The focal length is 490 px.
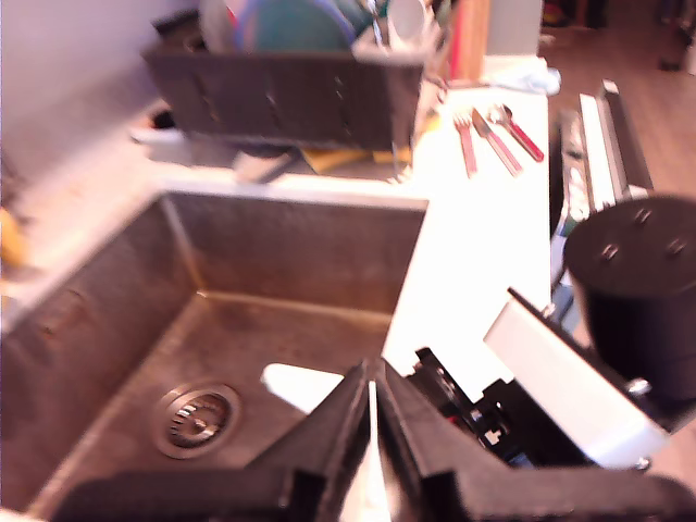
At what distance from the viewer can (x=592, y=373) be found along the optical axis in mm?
174

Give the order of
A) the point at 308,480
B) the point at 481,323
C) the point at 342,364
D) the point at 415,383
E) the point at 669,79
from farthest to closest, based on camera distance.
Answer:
the point at 669,79, the point at 342,364, the point at 481,323, the point at 415,383, the point at 308,480

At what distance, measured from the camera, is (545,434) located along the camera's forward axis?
0.232m

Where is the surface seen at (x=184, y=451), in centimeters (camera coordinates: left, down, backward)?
(21.4, 22.1, -60.1)

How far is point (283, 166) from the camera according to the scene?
2.244 feet

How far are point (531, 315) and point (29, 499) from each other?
0.615 metres

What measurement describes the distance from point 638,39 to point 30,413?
4.629m

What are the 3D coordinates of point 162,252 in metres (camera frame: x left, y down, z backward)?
(0.292, -0.026, -0.728)

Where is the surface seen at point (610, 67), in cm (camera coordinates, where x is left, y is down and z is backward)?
(-174.7, -141.6, -345.4)

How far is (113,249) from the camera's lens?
638mm

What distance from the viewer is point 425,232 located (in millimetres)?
538

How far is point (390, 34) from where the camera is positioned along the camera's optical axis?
1.742ft

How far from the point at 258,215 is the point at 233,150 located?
0.348 feet

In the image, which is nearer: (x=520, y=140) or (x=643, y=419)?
(x=643, y=419)

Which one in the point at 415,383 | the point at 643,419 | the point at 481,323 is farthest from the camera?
the point at 481,323

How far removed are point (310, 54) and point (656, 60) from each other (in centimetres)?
387.0

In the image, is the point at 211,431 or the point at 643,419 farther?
the point at 211,431

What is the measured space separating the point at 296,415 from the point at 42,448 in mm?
288

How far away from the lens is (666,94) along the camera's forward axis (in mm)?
3033

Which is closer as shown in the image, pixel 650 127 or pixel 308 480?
pixel 308 480

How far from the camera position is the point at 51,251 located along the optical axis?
1.890ft

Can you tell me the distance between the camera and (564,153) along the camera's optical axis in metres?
0.804

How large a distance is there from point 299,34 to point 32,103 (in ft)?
1.189
